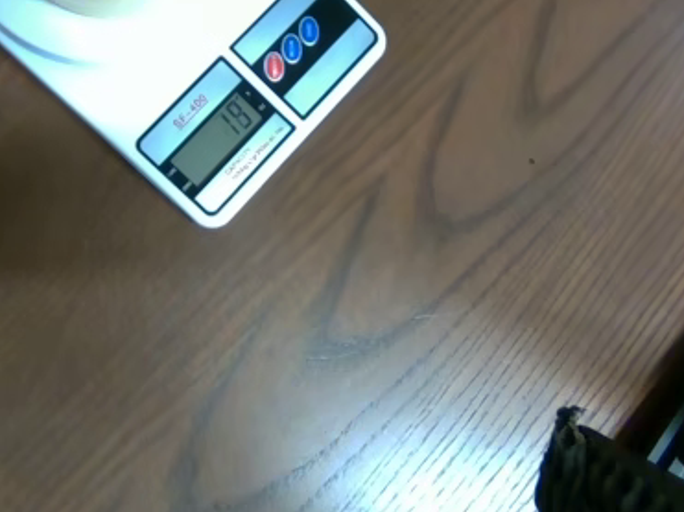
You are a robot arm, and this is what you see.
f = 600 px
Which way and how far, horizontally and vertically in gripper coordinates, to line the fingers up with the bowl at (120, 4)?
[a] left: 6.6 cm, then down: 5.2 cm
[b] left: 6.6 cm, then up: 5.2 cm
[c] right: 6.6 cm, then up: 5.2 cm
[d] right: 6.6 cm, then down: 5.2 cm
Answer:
[b] left: 6.6 cm, then up: 5.2 cm
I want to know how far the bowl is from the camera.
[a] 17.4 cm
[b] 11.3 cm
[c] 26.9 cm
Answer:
[c] 26.9 cm
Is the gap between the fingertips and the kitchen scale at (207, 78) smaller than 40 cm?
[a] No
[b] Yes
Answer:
[b] Yes
